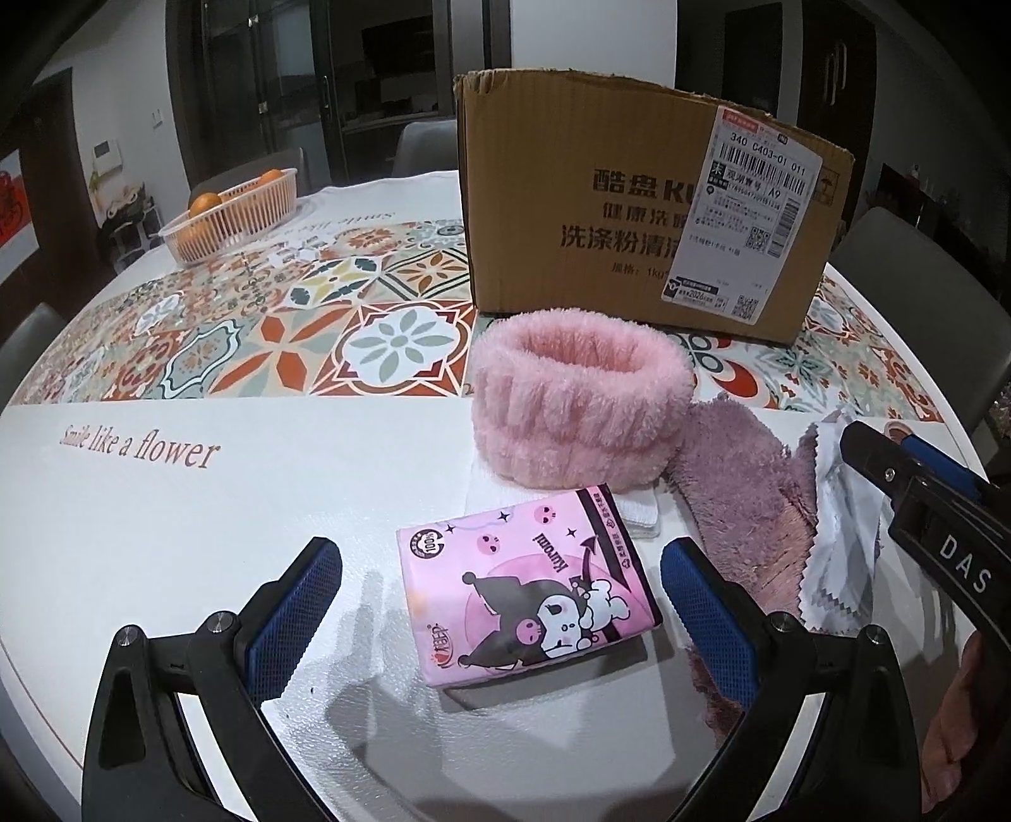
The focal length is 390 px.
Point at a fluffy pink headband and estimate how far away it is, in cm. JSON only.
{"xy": [581, 398], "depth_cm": 11.9}
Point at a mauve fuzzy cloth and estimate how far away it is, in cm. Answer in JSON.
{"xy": [749, 495], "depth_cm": 11.5}
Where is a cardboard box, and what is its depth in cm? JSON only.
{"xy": [574, 164], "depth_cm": 15.6}
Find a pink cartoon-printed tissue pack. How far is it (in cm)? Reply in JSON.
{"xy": [538, 583], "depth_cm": 10.2}
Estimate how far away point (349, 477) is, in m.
0.162
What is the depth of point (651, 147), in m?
0.143
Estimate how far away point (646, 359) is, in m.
0.130
